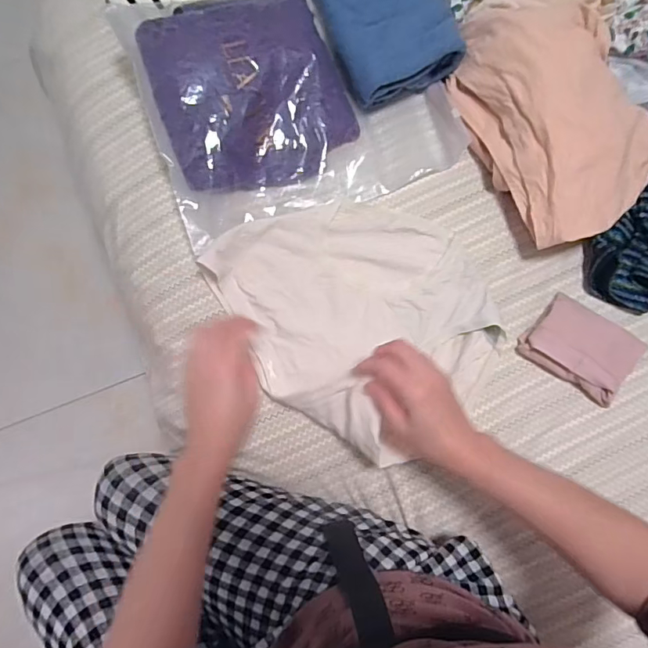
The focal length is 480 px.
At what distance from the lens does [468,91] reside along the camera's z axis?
0.61 meters

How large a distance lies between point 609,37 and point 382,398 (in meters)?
0.51

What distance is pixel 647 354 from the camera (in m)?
0.58

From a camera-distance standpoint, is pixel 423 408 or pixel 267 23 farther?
pixel 267 23

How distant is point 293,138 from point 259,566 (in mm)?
489

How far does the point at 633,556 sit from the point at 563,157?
0.41m

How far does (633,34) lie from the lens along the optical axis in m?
0.57

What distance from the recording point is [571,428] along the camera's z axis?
1.869 feet

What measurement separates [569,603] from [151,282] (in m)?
0.63

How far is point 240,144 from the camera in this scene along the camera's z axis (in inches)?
22.65

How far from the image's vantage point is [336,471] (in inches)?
22.88

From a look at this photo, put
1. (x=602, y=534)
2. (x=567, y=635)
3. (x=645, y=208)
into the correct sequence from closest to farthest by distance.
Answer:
(x=602, y=534), (x=567, y=635), (x=645, y=208)

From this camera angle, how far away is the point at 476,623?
1.382ft

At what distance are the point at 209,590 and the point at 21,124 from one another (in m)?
1.14

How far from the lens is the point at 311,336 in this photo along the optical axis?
58.1cm

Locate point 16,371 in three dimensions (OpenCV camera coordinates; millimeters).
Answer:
(-642, 100, 1040)

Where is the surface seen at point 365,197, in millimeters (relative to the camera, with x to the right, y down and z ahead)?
(55, -160, 612)

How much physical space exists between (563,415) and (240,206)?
1.543ft

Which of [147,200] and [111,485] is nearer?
[111,485]

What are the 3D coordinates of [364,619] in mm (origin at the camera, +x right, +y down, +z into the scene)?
(36, 258, 410)

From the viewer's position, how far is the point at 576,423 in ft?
1.87

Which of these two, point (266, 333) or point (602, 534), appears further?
point (266, 333)

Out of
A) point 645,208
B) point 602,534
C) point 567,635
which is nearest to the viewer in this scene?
point 602,534
